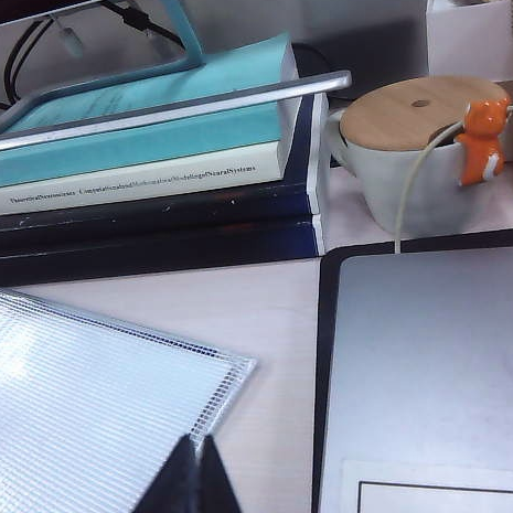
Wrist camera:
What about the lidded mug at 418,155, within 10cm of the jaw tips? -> No.
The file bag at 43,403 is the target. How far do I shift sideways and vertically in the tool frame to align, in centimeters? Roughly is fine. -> 11cm left, 15cm down.
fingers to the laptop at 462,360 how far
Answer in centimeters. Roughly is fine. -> Roughly 16cm.
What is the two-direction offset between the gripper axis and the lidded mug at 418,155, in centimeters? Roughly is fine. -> 10cm right, 3cm down.
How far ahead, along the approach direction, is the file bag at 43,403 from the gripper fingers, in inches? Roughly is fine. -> Roughly 5in.
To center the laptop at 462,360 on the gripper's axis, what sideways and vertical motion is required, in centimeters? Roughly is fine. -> 10cm right, 8cm down.
